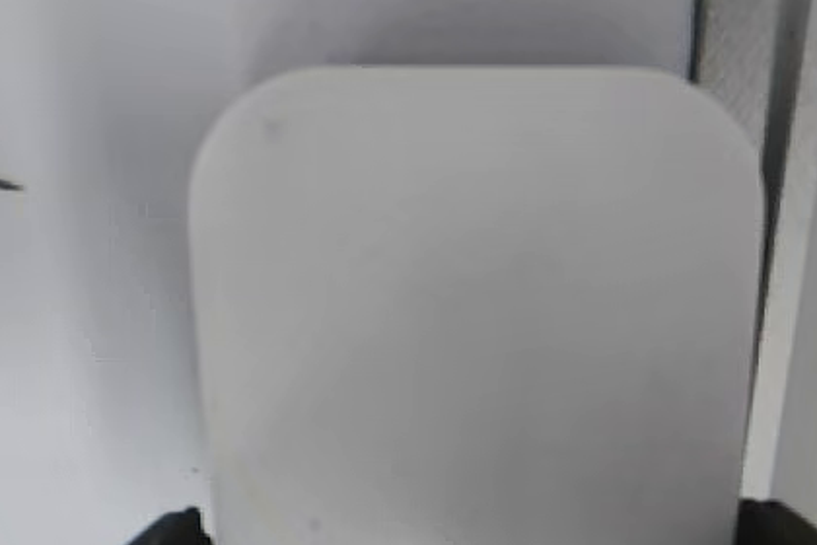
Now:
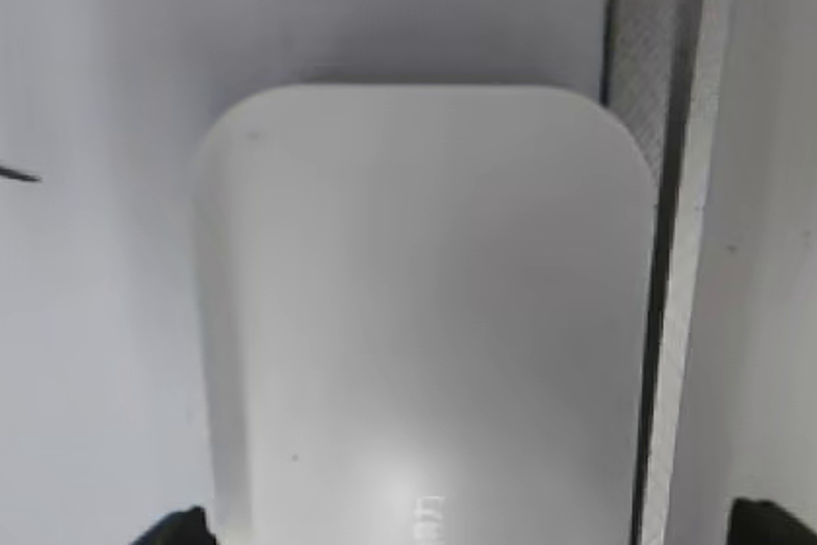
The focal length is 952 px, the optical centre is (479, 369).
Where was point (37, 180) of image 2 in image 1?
[19, 188]
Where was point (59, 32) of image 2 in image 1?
[47, 14]
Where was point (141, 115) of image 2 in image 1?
[144, 114]
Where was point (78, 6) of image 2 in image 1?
out of view
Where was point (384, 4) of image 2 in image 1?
out of view
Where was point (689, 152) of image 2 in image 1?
[794, 154]
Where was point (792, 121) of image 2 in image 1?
out of view
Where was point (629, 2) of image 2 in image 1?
out of view
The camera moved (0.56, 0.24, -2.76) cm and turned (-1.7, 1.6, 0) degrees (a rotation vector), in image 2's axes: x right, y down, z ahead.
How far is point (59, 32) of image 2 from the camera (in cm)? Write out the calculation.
In image 1: (47, 14)
Lens distortion: small
With the camera's turn undone = (47, 14) rotated by (1.7, -1.6, 0) degrees = (9, -24)
Parallax in y = -24 - 32 = -56 px
Pixels from centre = -24 - 369 = -393 px
Depth = (focal length * move down - pixels from centre * move ahead) / parallax = (952 * 0.24 - (-393) * (-2.76)) / (-56) = (228.48 - 1084.68) / (-56) = -856.2 / (-56) = 15.3 cm
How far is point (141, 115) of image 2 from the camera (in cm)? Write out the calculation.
In image 1: (144, 114)
Lens distortion: small
With the camera's turn undone = (144, 114) rotated by (1.7, -1.6, 0) degrees = (111, 81)
Parallax in y = 81 - 115 = -34 px
Pixels from centre = 81 - 369 = -288 px
Depth = (focal length * move down - pixels from centre * move ahead) / parallax = (952 * 0.24 - (-288) * (-2.76)) / (-34) = (228.48 - 794.88) / (-34) = -566.4 / (-34) = 16.7 cm
